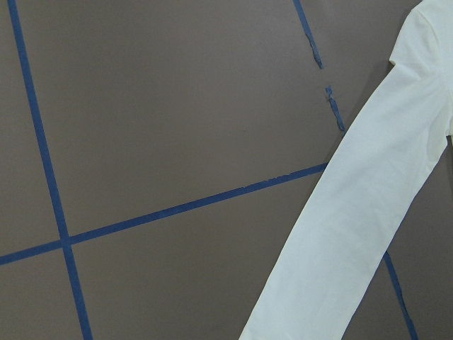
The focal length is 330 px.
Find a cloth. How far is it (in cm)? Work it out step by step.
Location: (392, 146)
Endpoints: (330, 161), (409, 204)
Apparent size = √((409 − 330)² + (204 − 161)²) = 90 px
Real size ≈ 13.5 cm
Distance = focal length × real size ÷ apparent size = 330 × 13.5 ÷ 90 = 49.5 cm
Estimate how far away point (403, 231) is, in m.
0.473
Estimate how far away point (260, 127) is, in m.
0.466
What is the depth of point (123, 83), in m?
0.444
